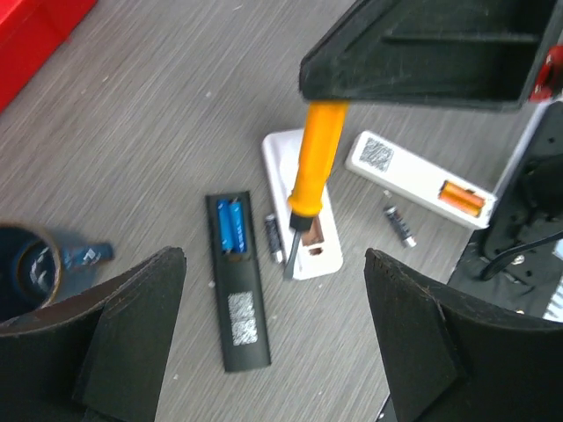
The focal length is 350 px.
Estimate the real-world distance between the white remote @ x=280, y=171 and pixel x=408, y=61. [centimeters] No need to be exact.
Close to 18 cm.
What's the difference between how far the white remote @ x=280, y=171 is and how far pixel x=408, y=61 is from the camera in centimeters? No need to be exact.
17 cm, approximately.
distance camera pixel x=490, y=384
[centimeters] No need to be exact.
I'd say 6 cm.
